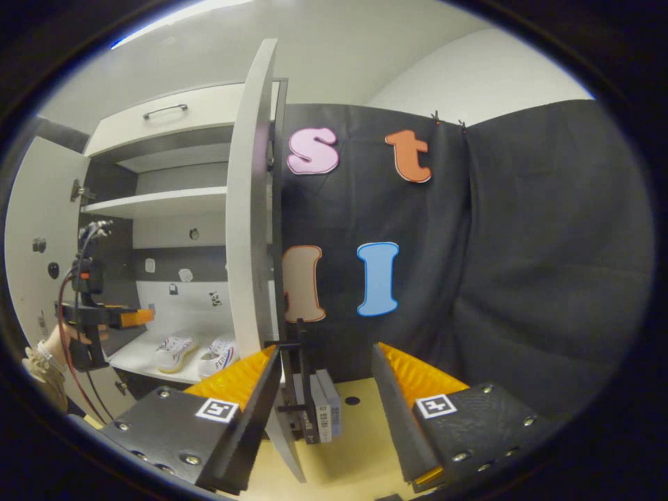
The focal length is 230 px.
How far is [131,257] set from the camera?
1.662ft

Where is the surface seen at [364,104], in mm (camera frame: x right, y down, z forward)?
(355, -1791, 1927)

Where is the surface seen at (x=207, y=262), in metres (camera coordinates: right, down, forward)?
(-0.376, 0.040, 0.589)

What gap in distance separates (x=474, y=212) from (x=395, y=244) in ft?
1.290

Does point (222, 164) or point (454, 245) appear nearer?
point (222, 164)

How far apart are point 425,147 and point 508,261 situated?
589 mm

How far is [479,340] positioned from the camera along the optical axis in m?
0.671

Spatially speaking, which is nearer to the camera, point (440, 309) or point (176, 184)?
point (176, 184)

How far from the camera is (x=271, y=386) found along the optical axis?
0.103 metres

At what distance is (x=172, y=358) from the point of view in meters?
0.389

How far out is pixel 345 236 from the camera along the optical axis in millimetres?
720

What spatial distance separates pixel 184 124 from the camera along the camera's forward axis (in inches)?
12.01

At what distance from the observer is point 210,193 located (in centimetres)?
34.6

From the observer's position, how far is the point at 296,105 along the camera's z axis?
0.687m

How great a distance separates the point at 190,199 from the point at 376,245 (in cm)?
57.6

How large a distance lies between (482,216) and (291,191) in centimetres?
72.6

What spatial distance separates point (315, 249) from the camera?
690 millimetres

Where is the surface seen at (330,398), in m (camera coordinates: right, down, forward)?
(-0.003, 0.372, 0.396)

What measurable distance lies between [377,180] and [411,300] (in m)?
0.506

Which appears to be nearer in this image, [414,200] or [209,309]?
[209,309]

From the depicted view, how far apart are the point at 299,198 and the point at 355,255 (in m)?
0.276
